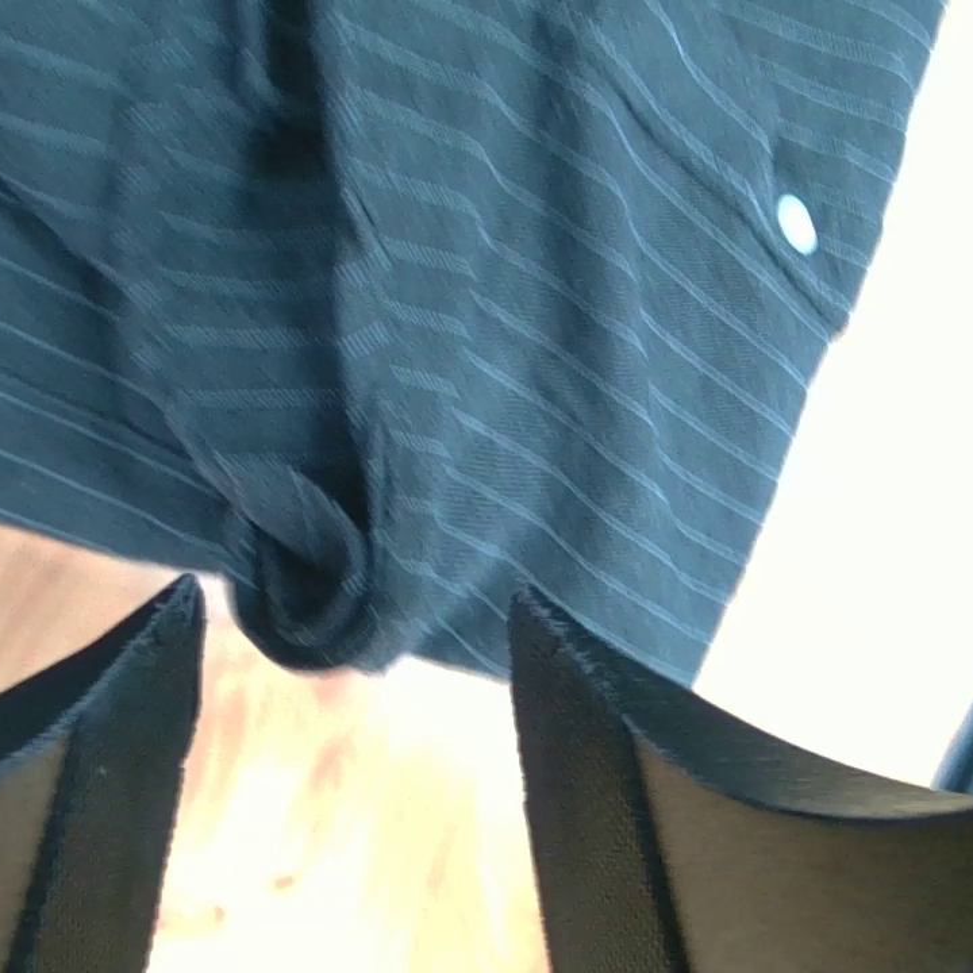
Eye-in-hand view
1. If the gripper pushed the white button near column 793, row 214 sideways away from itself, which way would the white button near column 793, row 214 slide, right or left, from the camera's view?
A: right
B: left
A
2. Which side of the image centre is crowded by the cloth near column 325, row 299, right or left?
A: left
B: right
A
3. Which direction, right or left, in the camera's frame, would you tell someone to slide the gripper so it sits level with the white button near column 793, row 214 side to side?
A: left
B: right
B
